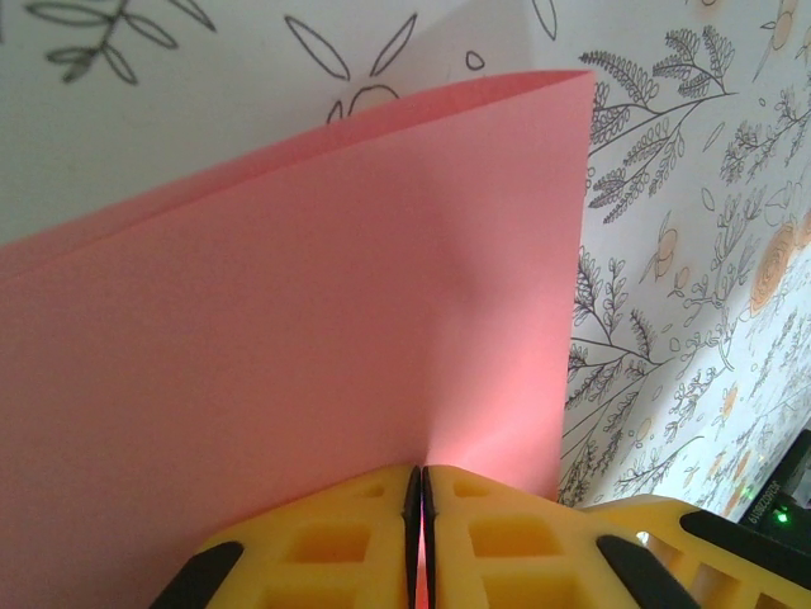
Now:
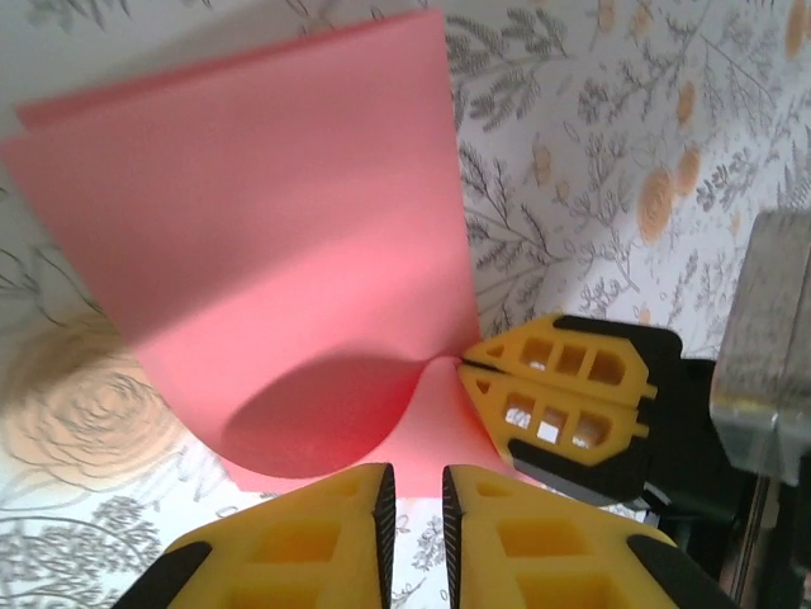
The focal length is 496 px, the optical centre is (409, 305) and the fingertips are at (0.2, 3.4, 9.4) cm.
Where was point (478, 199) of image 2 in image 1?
[581, 320]
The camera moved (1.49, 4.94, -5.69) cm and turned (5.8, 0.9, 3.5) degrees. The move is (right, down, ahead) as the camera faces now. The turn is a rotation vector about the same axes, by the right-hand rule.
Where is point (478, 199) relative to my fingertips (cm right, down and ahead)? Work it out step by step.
Match in image 1: (581, 320)
Lens distortion: small
With the camera's turn undone = (581, 320) rotated by (-5.8, -0.9, -3.5) degrees = (576, 360)
Shift in y = 360 - 199 = 161 px
Pixels from centre = 360 - 305 = 55 px
Depth = (focal length × move down - pixels from centre × move ahead) / shift = (496 × 4.94 - 55 × (-5.69)) / 161 = (2450.24 - (-312.95)) / 161 = 2763.19 / 161 = 17.2 cm
Right of the camera = (x - centre x) × depth / focal length = (478 - 409) × 17.2 / 496 = 2.4 cm
Down from the camera = (y - centre y) × depth / focal length = (199 - 305) × 17.2 / 496 = -3.7 cm
Offset = (right, down, depth) - fingertips = (2.4, -3.7, 17.2) - (0.2, 3.4, 9.4) = (2.2, -7.1, 7.8) cm
Would the fingertips close on that exact spot? no
